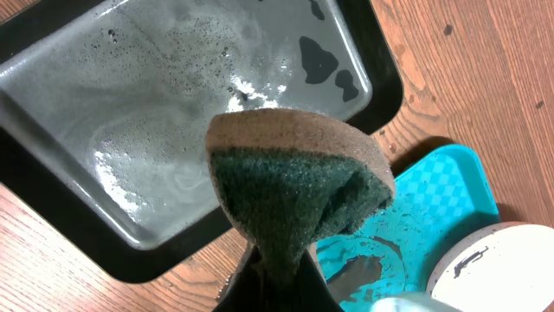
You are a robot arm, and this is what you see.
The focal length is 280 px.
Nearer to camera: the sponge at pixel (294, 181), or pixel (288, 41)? sponge at pixel (294, 181)
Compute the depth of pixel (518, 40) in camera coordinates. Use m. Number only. 0.284
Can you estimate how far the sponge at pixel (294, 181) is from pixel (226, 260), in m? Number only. 0.238
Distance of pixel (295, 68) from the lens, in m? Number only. 0.234
